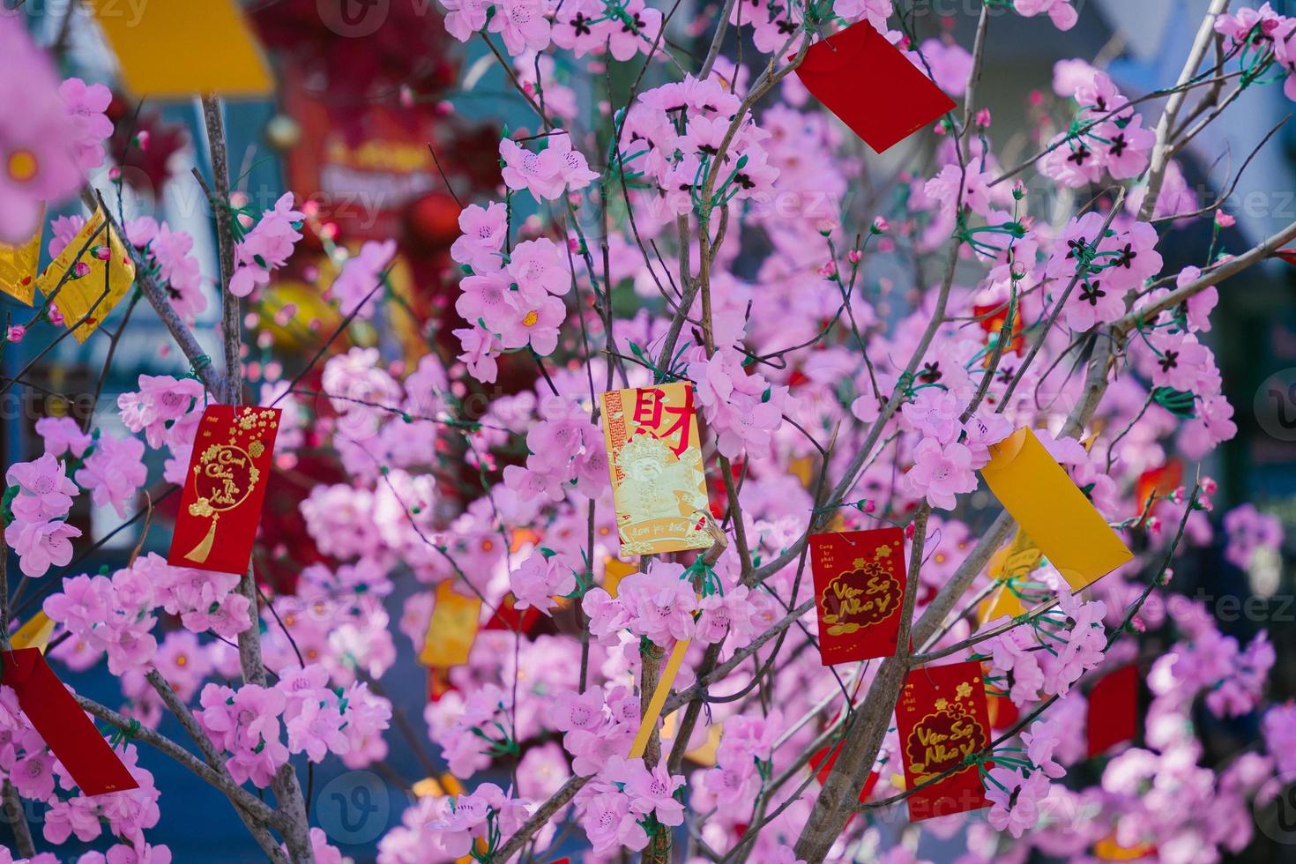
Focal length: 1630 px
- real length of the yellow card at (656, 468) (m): 0.105
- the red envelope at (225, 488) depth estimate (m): 1.122
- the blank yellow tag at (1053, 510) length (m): 0.109
